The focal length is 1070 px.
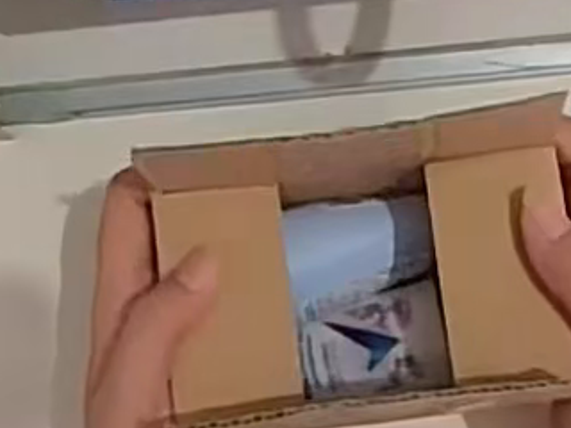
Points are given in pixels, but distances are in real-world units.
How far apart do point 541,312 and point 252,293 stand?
93 mm

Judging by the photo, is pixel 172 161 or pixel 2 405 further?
pixel 2 405

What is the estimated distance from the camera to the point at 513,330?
33.8 cm

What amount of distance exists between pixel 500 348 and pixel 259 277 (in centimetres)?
8.1

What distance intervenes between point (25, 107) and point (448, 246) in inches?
7.91

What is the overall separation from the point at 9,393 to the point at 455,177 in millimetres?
204

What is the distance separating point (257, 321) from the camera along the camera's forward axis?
355 mm

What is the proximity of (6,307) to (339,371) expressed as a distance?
145 mm

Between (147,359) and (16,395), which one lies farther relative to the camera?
(16,395)

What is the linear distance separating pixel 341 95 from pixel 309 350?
0.377 feet

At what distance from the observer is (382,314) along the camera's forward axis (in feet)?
1.247

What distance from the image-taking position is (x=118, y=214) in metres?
0.361

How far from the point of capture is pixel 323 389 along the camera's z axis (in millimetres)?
381

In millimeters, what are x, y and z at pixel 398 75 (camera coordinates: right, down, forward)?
(47, -57, 442)

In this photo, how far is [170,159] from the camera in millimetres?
351

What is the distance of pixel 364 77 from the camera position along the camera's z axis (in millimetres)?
442

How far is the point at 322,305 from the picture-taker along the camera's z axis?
0.385 metres

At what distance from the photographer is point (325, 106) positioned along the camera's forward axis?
1.453 feet

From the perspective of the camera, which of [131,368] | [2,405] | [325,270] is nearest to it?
[131,368]

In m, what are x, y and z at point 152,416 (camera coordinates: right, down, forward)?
(-0.041, 0.063, 0.333)

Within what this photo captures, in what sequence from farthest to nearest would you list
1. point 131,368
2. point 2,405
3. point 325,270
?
1. point 2,405
2. point 325,270
3. point 131,368

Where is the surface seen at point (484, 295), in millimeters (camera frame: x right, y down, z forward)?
(63, 26, 340)
